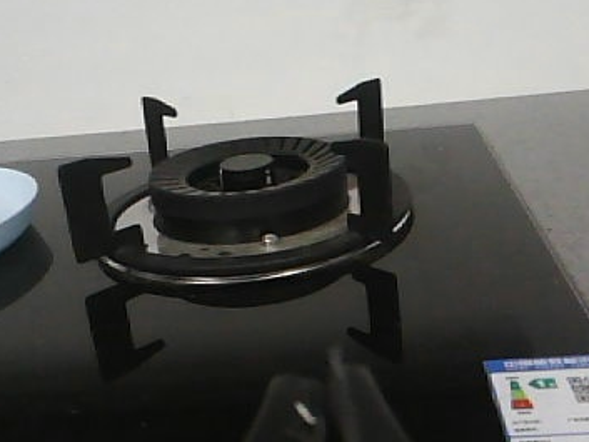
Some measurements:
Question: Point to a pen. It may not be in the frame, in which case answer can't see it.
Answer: can't see it

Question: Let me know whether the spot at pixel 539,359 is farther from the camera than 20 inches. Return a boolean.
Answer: false

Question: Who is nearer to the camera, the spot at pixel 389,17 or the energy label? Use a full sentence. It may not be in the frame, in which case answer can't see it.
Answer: Comparing how far the spot at pixel 389,17 and the energy label are from the camera, the nearer is the energy label.

